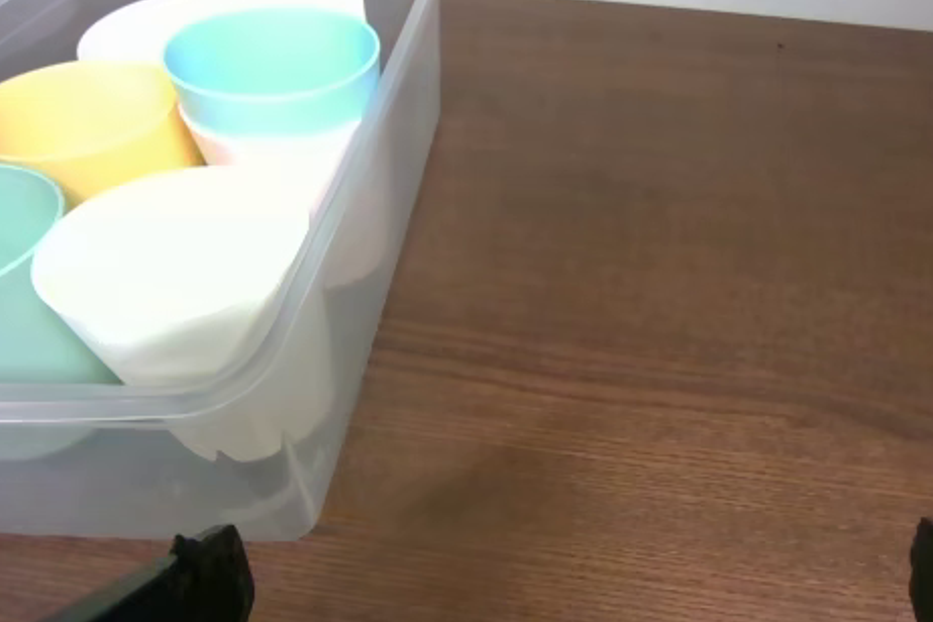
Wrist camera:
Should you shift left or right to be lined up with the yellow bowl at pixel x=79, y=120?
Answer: left
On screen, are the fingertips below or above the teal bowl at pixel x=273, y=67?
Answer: below
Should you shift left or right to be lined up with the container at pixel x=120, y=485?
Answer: left
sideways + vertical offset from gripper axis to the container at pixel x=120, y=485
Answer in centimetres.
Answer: 13.6 cm to the left / 5.6 cm down
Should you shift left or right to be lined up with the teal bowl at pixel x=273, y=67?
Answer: left
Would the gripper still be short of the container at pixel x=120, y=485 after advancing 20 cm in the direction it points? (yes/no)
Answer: no
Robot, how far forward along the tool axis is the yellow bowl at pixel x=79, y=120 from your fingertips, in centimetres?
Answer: 20.7 cm
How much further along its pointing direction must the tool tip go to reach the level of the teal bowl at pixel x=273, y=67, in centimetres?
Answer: 21.1 cm
